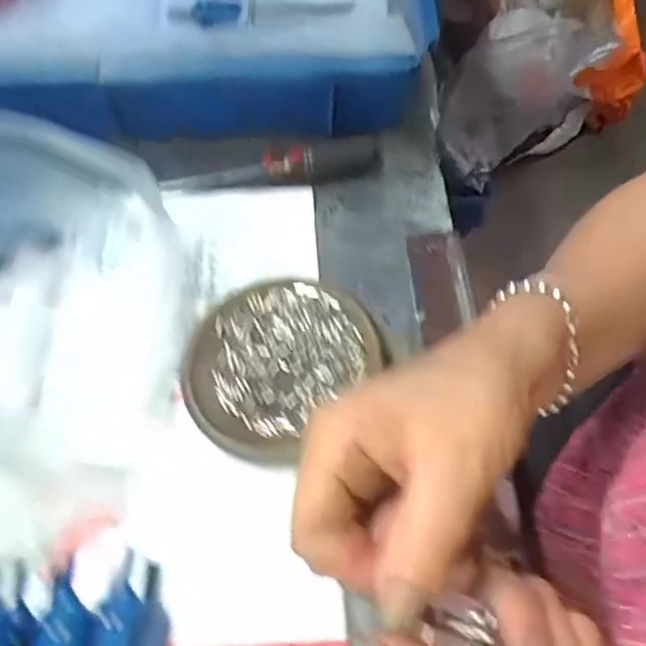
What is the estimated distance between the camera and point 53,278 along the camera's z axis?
0.384 meters

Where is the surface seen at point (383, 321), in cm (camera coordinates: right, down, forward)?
(3.8, -0.1, 37.9)

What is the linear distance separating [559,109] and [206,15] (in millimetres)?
748

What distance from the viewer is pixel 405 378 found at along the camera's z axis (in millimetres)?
215

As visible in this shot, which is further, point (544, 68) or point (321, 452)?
point (544, 68)

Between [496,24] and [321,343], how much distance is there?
778mm

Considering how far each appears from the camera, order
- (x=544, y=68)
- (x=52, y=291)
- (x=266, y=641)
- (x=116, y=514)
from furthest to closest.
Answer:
(x=544, y=68), (x=52, y=291), (x=116, y=514), (x=266, y=641)

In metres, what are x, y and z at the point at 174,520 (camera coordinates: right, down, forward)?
(-0.084, 0.111, 0.337)

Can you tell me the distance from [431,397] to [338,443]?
0.036 meters

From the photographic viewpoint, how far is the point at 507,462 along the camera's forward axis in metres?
0.202

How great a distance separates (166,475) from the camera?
1.145 ft

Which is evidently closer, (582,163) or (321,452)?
(321,452)

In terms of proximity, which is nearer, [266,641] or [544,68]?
[266,641]

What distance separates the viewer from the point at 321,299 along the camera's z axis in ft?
1.198

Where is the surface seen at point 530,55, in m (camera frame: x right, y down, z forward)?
(0.295, -0.379, 0.849)

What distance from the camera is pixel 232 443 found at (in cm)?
32.9

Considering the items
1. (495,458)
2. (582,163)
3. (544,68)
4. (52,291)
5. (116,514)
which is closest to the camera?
(495,458)

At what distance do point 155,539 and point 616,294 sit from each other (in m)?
0.285

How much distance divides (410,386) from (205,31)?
39.6cm

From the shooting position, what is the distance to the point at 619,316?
0.320m

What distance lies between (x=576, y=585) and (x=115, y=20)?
55.0 centimetres

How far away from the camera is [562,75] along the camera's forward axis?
34.18 inches

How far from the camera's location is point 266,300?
1.214 feet
